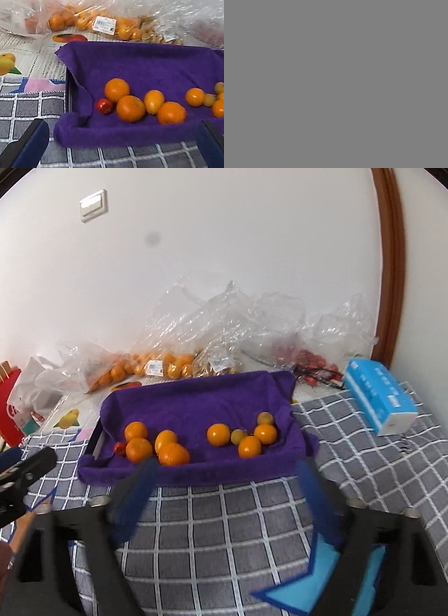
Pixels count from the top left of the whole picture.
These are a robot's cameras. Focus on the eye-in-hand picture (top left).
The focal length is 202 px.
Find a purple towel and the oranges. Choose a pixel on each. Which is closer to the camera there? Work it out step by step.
Purple towel: pixel (159, 67), depth ≈ 41.7 cm
Oranges: pixel (131, 108), depth ≈ 28.3 cm
Depths: 28.3 < 41.7
Closer: oranges
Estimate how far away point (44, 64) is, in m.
0.374
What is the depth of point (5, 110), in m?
0.273
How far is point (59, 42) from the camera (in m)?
0.437
